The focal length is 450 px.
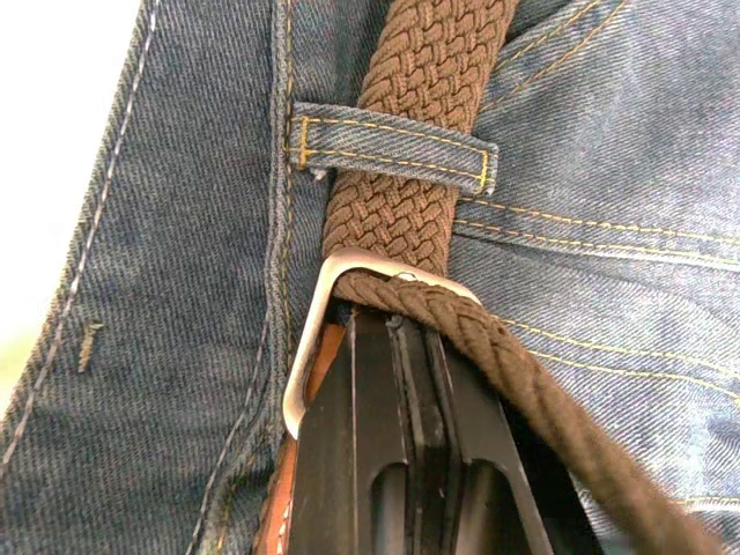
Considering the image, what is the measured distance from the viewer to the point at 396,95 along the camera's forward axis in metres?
0.10

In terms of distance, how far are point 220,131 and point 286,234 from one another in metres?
0.03

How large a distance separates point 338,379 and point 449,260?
0.05 meters

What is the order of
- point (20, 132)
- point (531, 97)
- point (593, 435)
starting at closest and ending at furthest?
point (593, 435)
point (20, 132)
point (531, 97)

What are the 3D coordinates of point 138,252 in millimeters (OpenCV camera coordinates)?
(-45, -4, 88)

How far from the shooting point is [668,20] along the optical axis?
0.12m

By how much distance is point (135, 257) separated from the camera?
0.09 m

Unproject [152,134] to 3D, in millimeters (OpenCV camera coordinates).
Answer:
(-43, -27, 90)

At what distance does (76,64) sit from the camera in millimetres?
87

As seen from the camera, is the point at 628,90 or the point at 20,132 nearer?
the point at 20,132

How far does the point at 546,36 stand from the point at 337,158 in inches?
2.37

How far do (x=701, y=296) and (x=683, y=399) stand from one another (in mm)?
30

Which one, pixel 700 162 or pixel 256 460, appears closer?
pixel 256 460

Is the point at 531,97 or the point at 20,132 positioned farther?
the point at 531,97

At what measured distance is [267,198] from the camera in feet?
0.31

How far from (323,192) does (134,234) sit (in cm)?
3.8

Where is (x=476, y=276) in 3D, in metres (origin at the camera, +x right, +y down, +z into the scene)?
(0.026, 0.001, 0.109)

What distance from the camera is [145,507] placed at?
8.8cm

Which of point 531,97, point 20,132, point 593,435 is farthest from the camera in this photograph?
point 531,97

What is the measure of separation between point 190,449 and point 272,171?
58mm

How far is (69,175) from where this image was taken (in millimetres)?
86

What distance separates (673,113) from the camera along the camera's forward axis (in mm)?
121

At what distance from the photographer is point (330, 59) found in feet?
0.32
